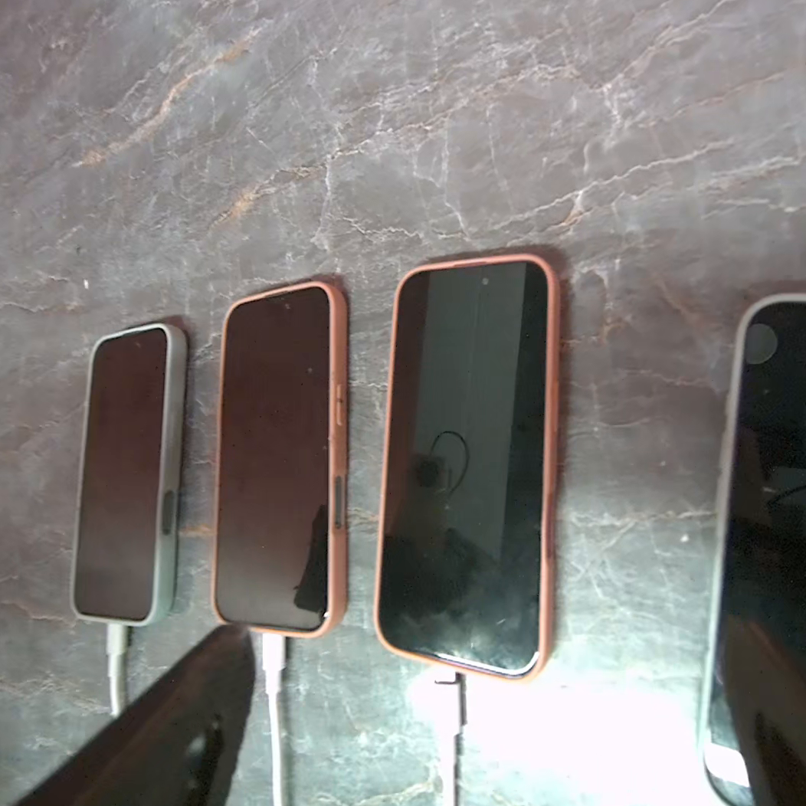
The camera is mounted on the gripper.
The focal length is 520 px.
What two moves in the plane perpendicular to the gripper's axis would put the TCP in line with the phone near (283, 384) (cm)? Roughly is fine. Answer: Left 10 cm, down 4 cm
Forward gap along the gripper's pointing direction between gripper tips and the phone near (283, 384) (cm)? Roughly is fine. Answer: Approx. 16 cm
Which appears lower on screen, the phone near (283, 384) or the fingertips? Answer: The fingertips
